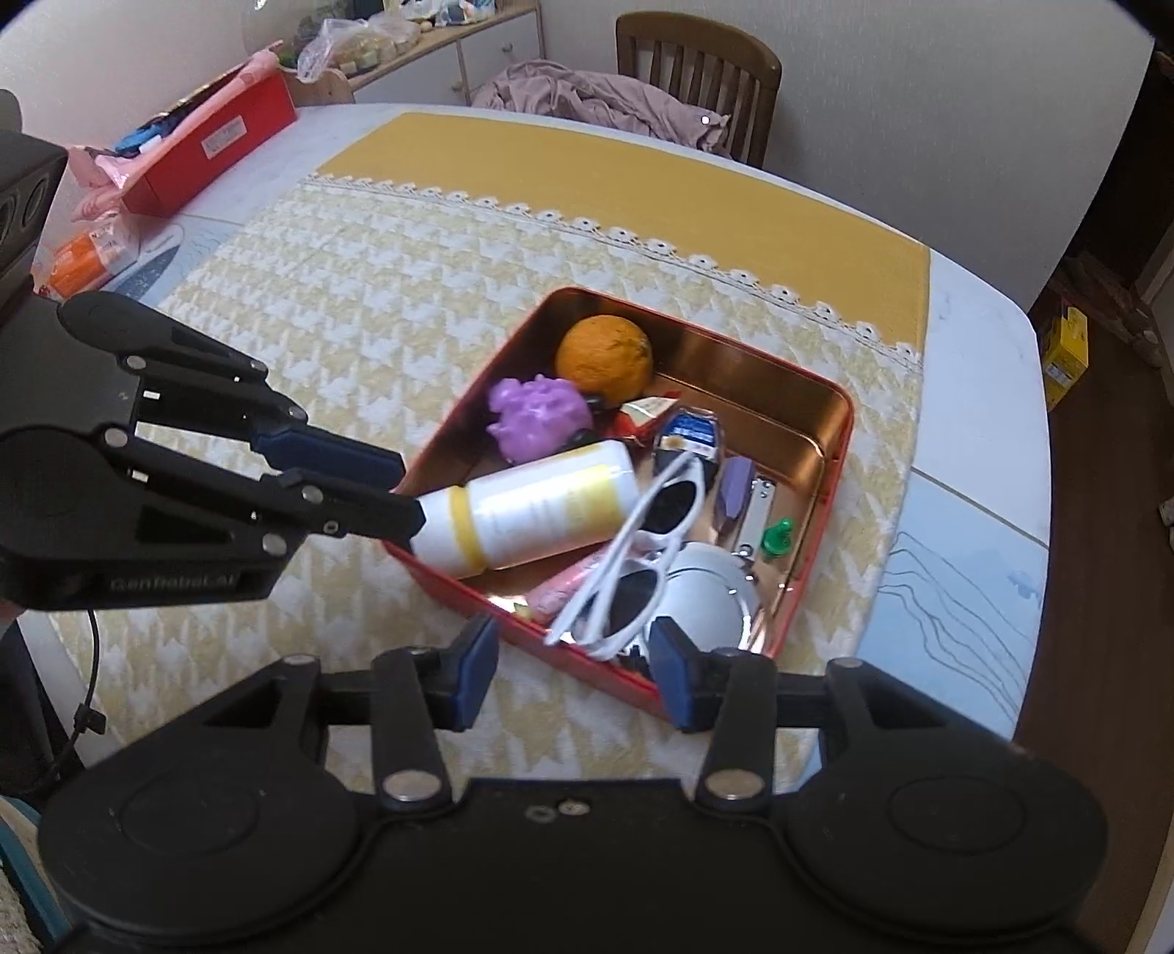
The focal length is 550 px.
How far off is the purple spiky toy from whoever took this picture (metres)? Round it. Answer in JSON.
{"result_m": 0.27}

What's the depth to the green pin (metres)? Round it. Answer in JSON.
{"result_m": 0.28}

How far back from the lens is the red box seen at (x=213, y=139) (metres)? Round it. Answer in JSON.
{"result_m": 0.55}

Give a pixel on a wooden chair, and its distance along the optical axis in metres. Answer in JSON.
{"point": [698, 52], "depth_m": 0.82}

